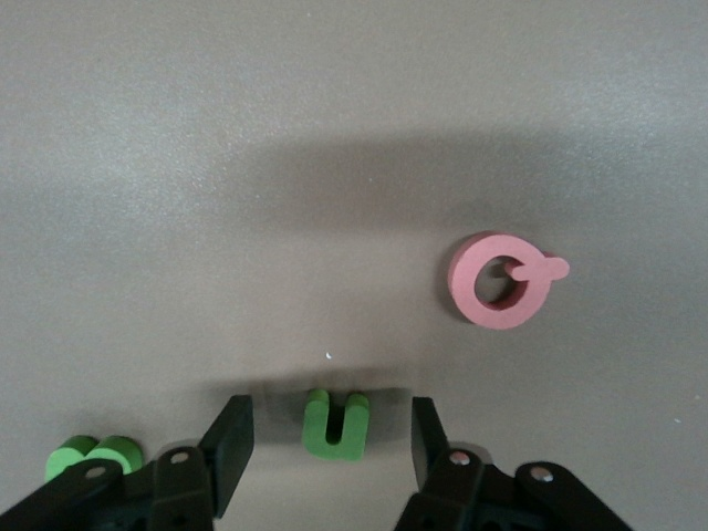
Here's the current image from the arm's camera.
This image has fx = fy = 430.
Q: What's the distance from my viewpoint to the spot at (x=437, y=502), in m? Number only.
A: 0.089
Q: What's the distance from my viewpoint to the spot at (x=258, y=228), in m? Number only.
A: 0.145
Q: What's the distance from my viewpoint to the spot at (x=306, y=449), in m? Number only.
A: 0.155
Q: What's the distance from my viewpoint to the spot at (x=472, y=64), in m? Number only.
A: 0.135
